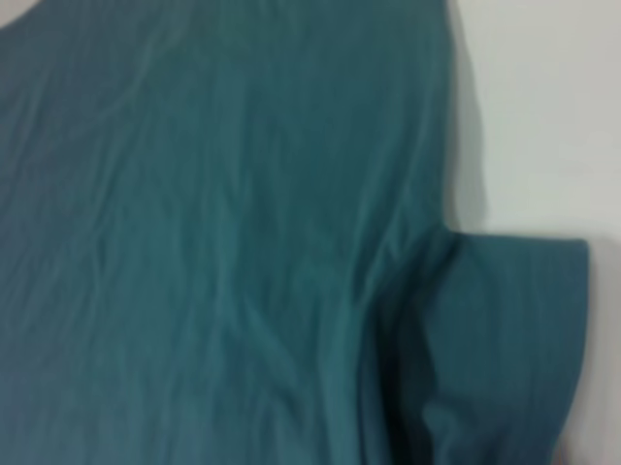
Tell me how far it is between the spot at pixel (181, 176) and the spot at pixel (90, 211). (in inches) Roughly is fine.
3 inches
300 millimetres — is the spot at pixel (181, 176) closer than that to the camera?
no
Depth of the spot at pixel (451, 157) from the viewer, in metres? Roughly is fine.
0.27 metres
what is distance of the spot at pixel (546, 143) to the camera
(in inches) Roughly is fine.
10 inches
